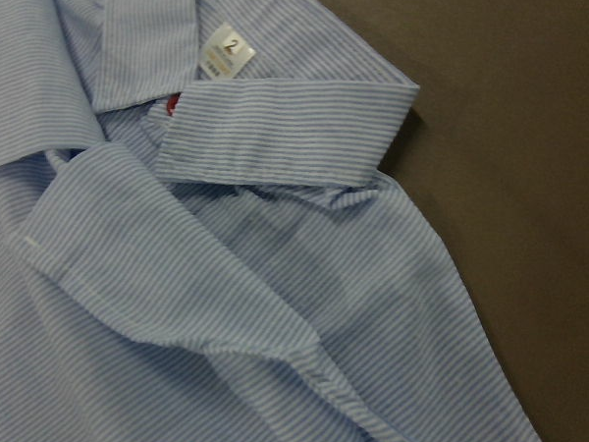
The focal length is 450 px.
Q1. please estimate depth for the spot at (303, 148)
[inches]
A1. The spot at (303, 148) lies at roughly 7.9 inches from the camera.

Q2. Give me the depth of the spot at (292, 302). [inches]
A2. The distance between the lens and the spot at (292, 302) is 7.9 inches.

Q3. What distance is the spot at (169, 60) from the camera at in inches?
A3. In this image, the depth of the spot at (169, 60) is roughly 8.7 inches.

